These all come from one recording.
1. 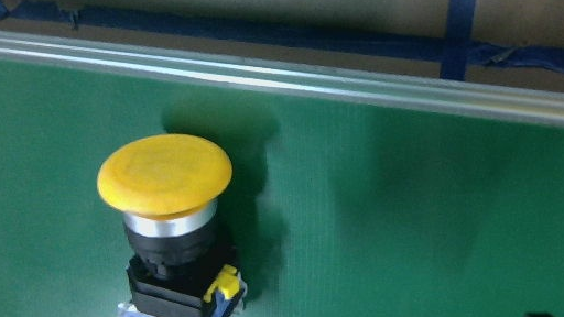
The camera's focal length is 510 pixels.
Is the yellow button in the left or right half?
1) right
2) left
2
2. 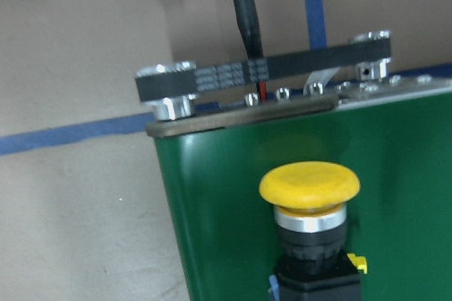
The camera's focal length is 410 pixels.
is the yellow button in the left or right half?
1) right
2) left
1
